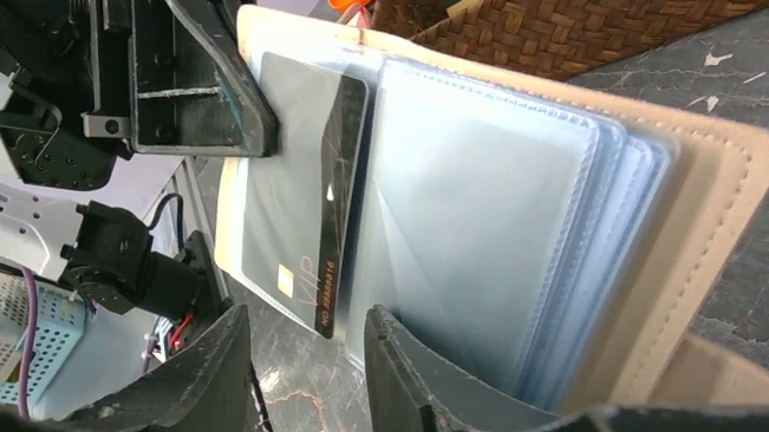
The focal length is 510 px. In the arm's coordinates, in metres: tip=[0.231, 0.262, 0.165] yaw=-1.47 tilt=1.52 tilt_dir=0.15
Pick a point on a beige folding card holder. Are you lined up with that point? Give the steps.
Beige folding card holder: at (727, 167)
Where the gripper would land if lowered vertically: (549, 425)
Gap right in the picture ≈ 0.102 m
Gap up in the picture ≈ -0.009 m (as if seen from straight overhead; perspective puts the point's pixel above the landing spot)
Picture right, in the arm's axes = (cos(yaw), sin(yaw)) = (cos(-1.47), sin(-1.47)) = (0.101, -0.995)
Picture up, in the arm's axes = (-sin(yaw), cos(yaw)) = (0.995, 0.101)
Move = gap right · picture right + gap up · picture up = 0.102 · (0.101, -0.995) + (-0.009) · (0.995, 0.101) = (0.001, -0.102) m
Goal = tip + move = (0.231, 0.262) + (0.001, -0.102) = (0.232, 0.160) m
Length of the move = √(0.001² + (-0.102)²) = 0.102 m
Lined up (within 0.02 m)? 0.102 ≥ 0.02, so no
